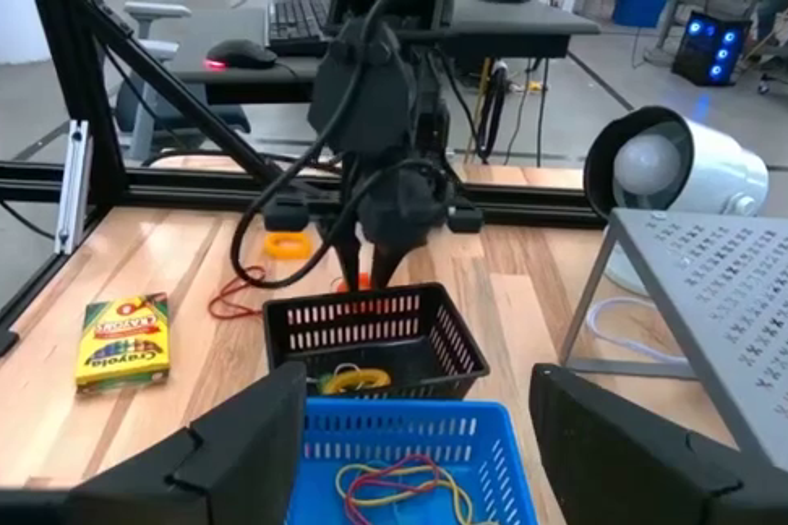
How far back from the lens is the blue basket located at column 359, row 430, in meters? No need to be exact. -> 0.36
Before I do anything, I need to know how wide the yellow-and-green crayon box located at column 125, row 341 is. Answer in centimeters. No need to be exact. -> 7
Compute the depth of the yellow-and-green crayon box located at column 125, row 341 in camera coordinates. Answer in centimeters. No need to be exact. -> 45
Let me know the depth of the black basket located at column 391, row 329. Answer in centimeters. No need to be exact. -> 46
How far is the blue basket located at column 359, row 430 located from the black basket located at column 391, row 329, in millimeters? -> 124
